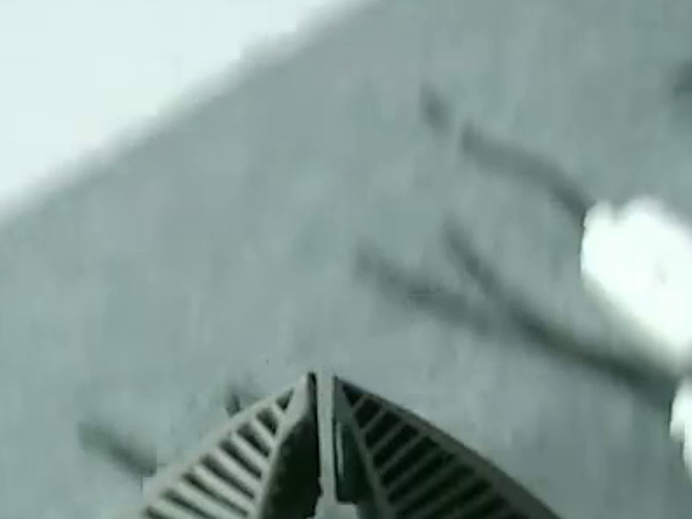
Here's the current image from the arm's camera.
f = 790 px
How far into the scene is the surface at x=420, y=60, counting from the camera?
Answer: 40.3 cm
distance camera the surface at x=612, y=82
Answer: 32.9 cm
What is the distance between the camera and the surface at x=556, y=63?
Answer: 35.4 cm
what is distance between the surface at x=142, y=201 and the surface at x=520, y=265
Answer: 22.0 cm
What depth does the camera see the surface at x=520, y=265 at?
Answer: 28.3 cm
